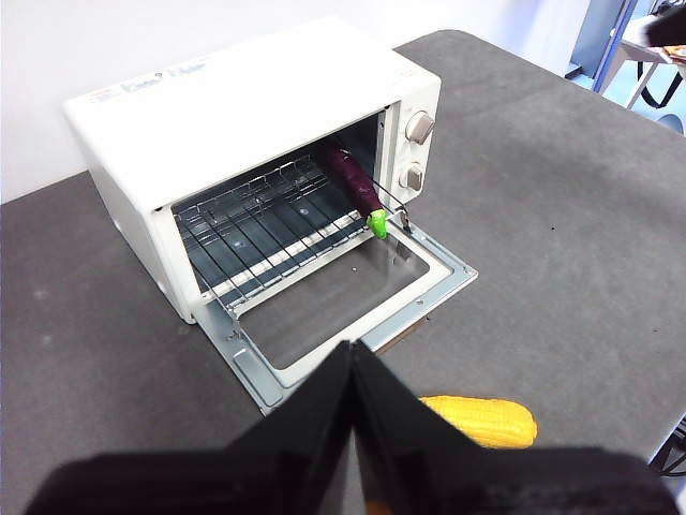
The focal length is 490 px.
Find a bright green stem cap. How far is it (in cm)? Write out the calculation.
Location: (377, 217)
Endpoints: (375, 210), (377, 237)
Size in pixels = sqrt((377 - 375)**2 + (237 - 210)**2) = 27 px
True size ~ 3.1 cm
Depth = focal length * true size / size in pixels = 490 * 3.1 / 27 = 56.3 cm
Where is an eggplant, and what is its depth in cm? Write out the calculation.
Location: (334, 158)
Endpoints: (345, 194), (367, 176)
Size in pixels = sqrt((367 - 345)**2 + (194 - 176)**2) = 28 px
True size ~ 3.4 cm
Depth = focal length * true size / size in pixels = 490 * 3.4 / 28 = 59.5 cm
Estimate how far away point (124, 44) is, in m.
0.686
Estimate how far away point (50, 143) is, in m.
0.700
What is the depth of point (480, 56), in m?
1.026
